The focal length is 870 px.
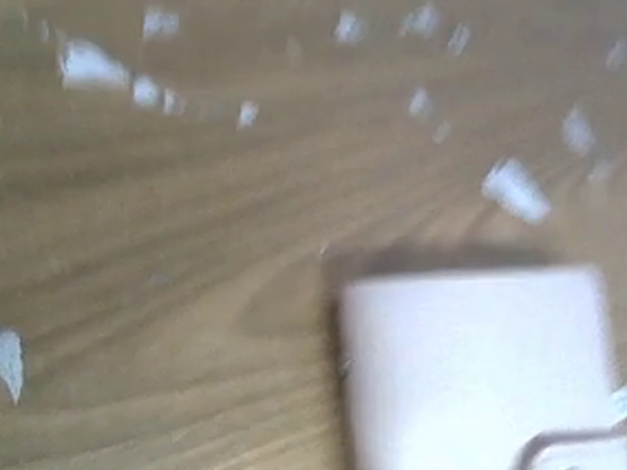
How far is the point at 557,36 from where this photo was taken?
253mm

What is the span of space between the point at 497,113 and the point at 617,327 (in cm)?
7.1

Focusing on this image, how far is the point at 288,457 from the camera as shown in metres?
0.184

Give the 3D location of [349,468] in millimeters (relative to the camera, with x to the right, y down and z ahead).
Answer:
(8, 51, 191)

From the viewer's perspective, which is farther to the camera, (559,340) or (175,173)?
(559,340)

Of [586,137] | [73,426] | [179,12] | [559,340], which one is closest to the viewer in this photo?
[73,426]

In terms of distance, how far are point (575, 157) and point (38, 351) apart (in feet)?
0.520

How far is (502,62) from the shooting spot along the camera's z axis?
0.783 ft

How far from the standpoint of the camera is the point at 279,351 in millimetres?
187

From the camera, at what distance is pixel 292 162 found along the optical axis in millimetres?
198

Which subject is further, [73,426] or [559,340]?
[559,340]

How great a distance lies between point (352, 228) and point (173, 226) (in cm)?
4.4

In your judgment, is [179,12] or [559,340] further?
[559,340]

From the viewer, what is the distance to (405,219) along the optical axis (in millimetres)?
211

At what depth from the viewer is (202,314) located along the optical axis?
0.180 meters

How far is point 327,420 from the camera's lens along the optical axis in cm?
19.0

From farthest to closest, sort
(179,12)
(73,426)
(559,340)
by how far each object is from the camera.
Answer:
(559,340)
(179,12)
(73,426)

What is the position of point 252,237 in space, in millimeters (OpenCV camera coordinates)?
(-13, 0, 189)

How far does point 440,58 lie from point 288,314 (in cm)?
8.3

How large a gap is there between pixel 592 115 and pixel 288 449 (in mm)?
140

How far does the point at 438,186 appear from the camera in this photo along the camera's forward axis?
21.9 centimetres

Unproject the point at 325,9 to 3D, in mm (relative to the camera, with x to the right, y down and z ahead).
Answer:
(3, -55, 210)
